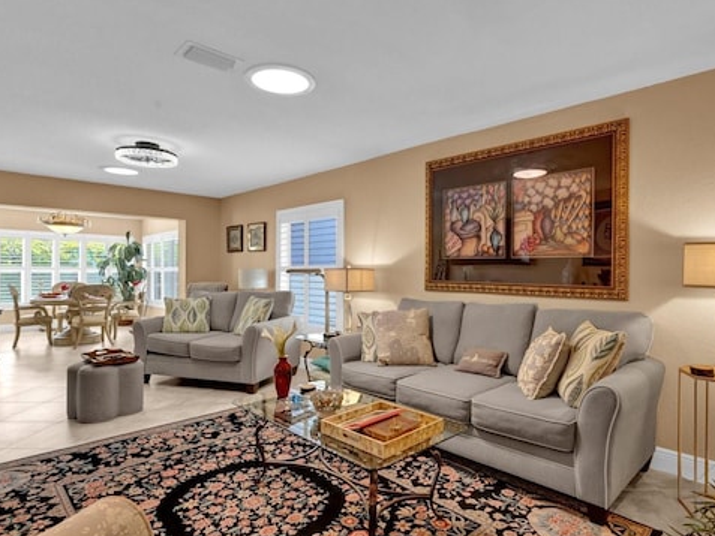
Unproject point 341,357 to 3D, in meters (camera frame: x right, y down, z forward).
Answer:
(-0.12, 0.72, 3.55)

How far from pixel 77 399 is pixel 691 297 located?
14.6 feet

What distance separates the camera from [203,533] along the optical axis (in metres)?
2.08

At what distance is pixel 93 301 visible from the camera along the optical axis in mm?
7174

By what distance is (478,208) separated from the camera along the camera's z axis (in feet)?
12.3

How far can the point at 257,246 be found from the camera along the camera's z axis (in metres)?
6.65

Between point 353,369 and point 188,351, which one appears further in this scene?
point 188,351

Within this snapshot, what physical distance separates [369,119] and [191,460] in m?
2.81

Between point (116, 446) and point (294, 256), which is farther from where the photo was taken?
point (294, 256)

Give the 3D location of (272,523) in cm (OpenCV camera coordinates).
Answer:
(-41, 124, 215)

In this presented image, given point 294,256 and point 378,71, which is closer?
point 378,71

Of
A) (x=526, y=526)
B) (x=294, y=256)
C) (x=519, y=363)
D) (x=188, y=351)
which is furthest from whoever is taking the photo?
(x=294, y=256)

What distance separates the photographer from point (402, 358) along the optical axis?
132 inches

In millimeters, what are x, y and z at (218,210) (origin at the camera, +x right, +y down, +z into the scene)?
(-2288, -951, 7544)

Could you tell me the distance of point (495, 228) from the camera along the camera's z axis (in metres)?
3.62

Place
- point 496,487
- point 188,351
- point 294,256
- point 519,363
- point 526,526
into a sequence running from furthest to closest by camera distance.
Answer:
point 294,256 > point 188,351 > point 519,363 > point 496,487 > point 526,526

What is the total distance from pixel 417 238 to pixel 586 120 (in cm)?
178

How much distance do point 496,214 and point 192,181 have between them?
4413 millimetres

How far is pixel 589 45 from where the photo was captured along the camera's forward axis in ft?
7.77

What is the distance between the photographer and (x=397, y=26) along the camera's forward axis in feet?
7.51

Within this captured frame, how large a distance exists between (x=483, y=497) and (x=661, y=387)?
134 centimetres

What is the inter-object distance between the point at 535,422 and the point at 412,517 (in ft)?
2.58

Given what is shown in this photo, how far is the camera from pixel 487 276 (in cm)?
369
